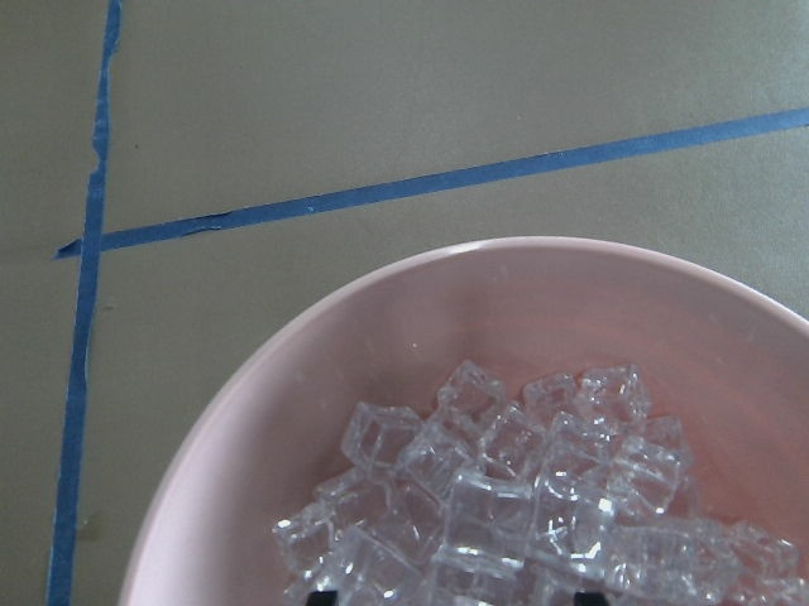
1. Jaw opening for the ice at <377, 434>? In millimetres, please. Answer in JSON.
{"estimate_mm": 20}
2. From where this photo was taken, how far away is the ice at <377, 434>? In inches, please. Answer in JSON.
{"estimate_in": 8.1}
